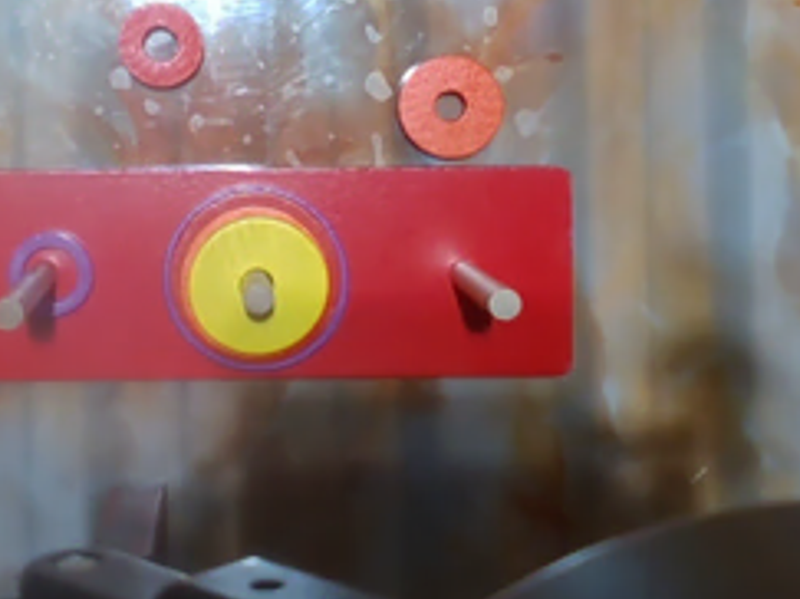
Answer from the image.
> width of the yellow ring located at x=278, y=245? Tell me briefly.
The estimated width of the yellow ring located at x=278, y=245 is 0.038 meters.
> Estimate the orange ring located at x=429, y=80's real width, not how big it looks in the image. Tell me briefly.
The span of the orange ring located at x=429, y=80 from edge to edge is 0.030 meters.
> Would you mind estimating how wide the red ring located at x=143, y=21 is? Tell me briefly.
The red ring located at x=143, y=21 has a width of 0.023 meters.
